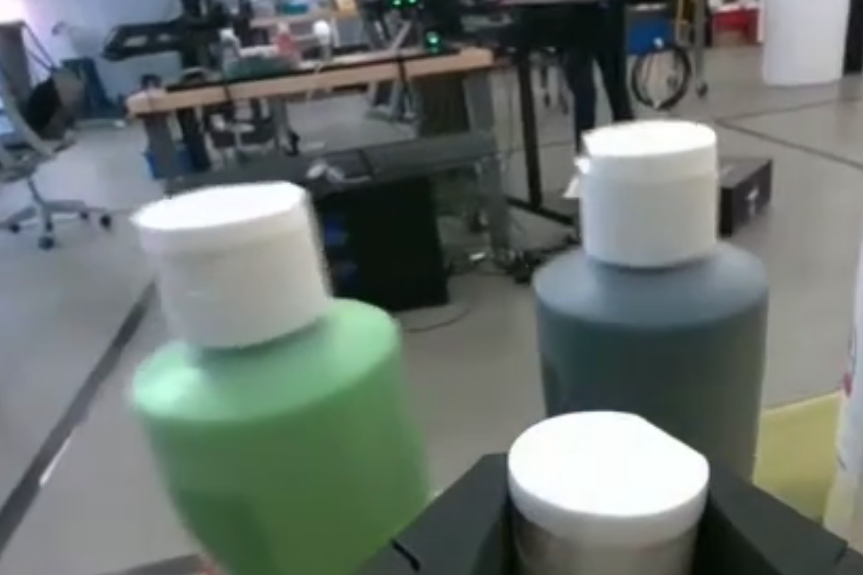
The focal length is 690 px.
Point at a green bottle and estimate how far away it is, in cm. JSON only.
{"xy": [270, 406], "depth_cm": 11.5}
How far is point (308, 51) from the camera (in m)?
2.314
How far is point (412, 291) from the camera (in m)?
2.518
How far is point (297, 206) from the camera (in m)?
0.117
